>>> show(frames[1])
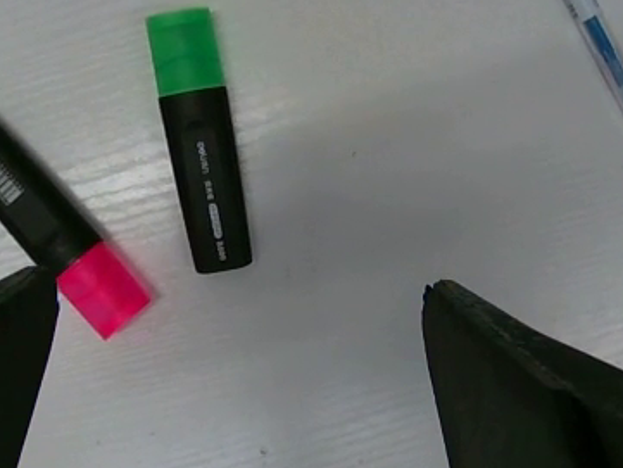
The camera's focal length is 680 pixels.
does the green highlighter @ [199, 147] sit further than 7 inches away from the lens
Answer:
Yes
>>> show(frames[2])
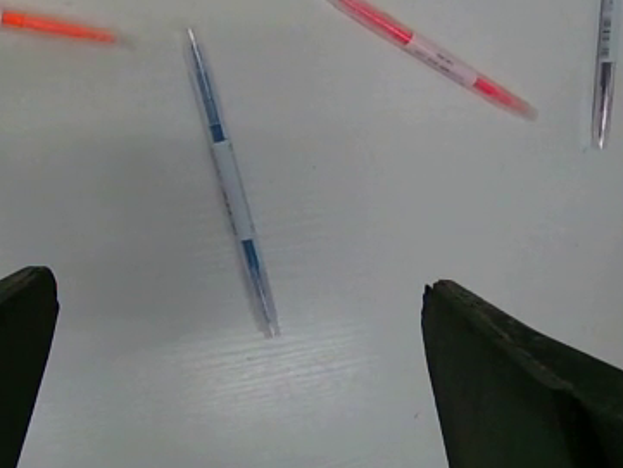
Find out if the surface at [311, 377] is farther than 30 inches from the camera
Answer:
No
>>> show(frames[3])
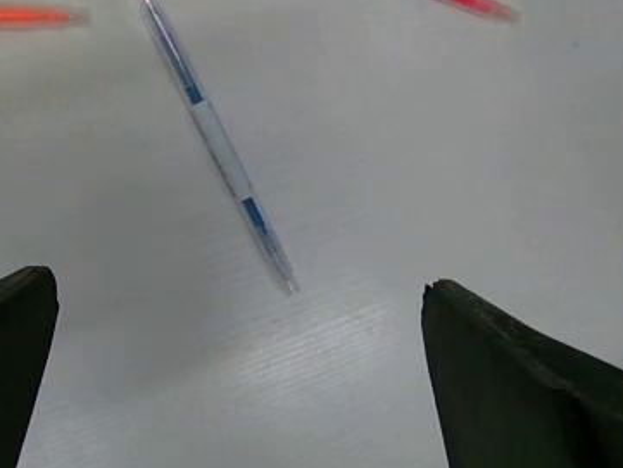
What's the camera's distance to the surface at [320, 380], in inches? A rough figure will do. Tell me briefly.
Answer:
Roughly 14 inches.
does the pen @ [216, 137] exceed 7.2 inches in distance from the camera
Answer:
Yes
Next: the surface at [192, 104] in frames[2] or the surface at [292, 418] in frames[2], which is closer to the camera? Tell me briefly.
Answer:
The surface at [192, 104] in frames[2], I think.
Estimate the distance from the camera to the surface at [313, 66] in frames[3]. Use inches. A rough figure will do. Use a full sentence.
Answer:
The camera is 13 inches from the surface at [313, 66] in frames[3].
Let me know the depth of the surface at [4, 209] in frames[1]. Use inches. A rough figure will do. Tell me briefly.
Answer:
I'd say 10 inches.
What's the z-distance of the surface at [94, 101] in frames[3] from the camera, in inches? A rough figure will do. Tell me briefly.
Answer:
It's about 11 inches away.
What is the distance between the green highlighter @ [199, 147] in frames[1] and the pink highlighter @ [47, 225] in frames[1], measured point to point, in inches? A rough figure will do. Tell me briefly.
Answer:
Roughly 3 inches in a straight line.
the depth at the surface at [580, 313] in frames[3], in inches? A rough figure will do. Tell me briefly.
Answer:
Maybe 17 inches.
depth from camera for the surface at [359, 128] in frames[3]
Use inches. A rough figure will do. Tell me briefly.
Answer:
I'd say 13 inches.
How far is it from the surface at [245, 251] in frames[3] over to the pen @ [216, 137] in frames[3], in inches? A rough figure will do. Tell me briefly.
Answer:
Around 2 inches.
